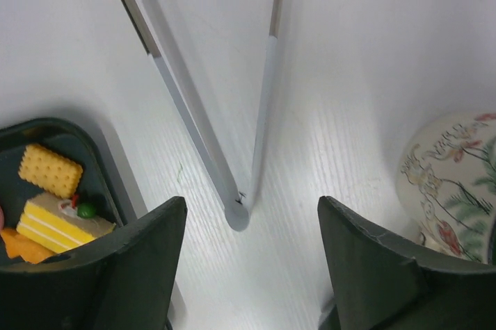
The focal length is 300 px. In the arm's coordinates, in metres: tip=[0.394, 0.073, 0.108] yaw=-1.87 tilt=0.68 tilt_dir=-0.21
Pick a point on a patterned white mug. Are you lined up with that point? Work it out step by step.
Patterned white mug: at (474, 153)
Where the gripper would land if it went straight down: (260, 162)
Offset right in the picture ≈ 0.119 m
Offset up in the picture ≈ 0.022 m
Picture right, in the arm's axes = (cos(yaw), sin(yaw)) = (cos(-1.87), sin(-1.87)) = (-0.295, -0.956)
Picture up, in the arm's axes = (-sin(yaw), cos(yaw)) = (0.956, -0.295)
Move = offset right × picture right + offset up × picture up = 0.119 × (-0.295, -0.956) + 0.022 × (0.956, -0.295) = (-0.014, -0.120) m
Goal = tip + move = (0.394, 0.073) + (-0.014, -0.120) = (0.380, -0.047) m
Distance to move = √((-0.014)² + (-0.120)²) = 0.121 m
Lined up (within 0.02 m)? 0.121 ≥ 0.02, so no
